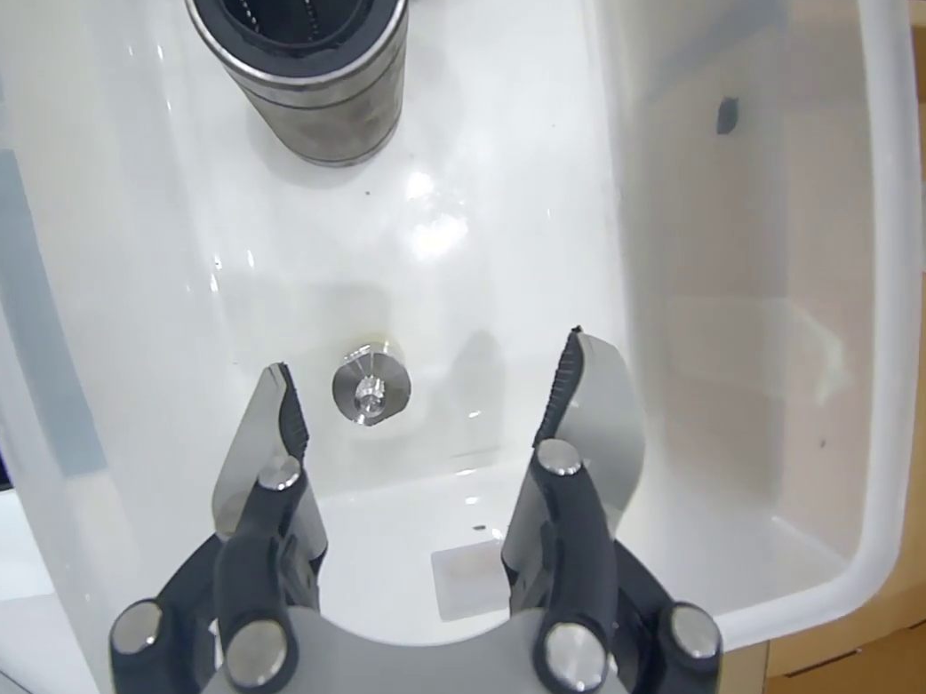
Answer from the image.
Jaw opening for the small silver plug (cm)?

It measures about 2.5 cm.

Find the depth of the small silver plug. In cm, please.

Its depth is about 13.1 cm.

